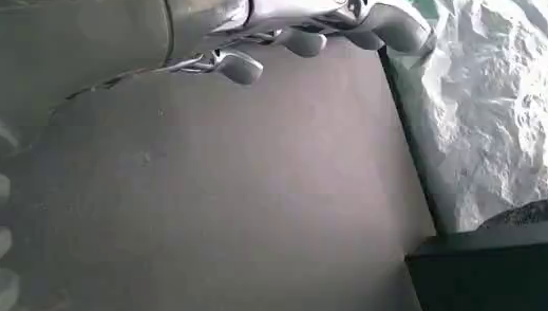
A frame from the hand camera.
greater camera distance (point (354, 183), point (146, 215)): point (354, 183)
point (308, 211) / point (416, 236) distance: 4.0 inches
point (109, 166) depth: 7.0 inches
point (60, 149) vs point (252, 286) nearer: point (60, 149)
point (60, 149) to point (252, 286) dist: 3.8 inches
